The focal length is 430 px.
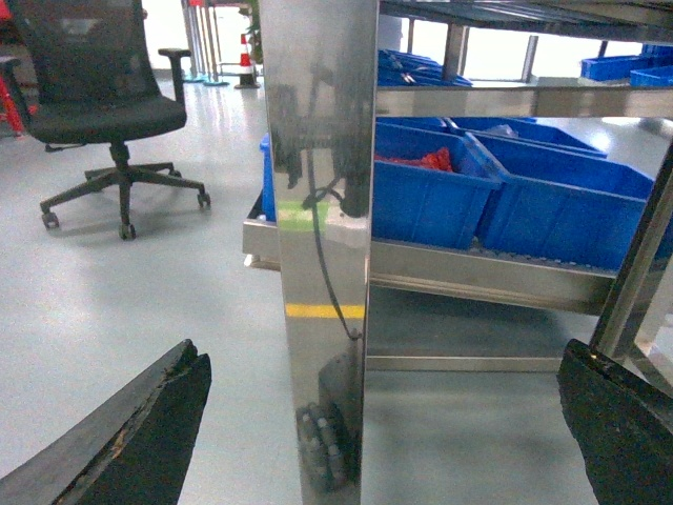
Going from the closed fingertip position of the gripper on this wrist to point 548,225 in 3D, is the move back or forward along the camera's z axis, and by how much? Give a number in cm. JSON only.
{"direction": "forward", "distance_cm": 78.7}

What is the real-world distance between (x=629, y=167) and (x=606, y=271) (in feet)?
1.327

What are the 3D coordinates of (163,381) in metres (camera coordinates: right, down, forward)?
(-0.035, 0.023, 0.080)

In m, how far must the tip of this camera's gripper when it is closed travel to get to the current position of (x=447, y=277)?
0.818

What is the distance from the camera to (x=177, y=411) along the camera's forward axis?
7.9 cm

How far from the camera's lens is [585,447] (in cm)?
8.7

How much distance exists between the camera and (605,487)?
3.20 inches

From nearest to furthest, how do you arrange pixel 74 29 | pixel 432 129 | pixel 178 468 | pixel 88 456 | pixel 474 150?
pixel 88 456 → pixel 178 468 → pixel 474 150 → pixel 432 129 → pixel 74 29

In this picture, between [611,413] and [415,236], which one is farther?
[415,236]

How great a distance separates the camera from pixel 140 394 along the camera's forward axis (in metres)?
0.076

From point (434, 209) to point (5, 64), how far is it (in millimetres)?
1416

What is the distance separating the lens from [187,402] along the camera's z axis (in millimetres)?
84

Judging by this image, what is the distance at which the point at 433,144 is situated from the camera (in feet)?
3.641

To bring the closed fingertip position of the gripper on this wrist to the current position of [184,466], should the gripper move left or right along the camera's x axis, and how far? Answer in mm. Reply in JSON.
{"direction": "left", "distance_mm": 43}

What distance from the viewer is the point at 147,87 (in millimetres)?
1755

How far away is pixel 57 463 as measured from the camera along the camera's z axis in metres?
0.062

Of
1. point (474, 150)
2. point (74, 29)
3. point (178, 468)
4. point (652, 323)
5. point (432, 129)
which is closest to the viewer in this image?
point (178, 468)

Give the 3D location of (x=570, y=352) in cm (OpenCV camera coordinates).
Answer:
(5.2, 2.1, 9.7)

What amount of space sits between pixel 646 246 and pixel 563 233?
0.155 metres

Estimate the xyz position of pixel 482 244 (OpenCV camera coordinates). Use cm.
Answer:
(29.7, -3.8, 92.5)

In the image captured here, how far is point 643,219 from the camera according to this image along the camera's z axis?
78.4 cm

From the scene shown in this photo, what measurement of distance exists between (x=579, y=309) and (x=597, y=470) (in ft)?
3.200

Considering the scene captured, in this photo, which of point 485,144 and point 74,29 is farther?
point 74,29

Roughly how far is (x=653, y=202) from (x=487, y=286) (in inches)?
13.17

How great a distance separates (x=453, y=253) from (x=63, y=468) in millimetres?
844

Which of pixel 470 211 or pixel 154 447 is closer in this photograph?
pixel 154 447

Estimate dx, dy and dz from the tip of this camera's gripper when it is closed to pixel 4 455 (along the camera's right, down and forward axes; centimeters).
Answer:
(-65.7, 34.5, 69.5)
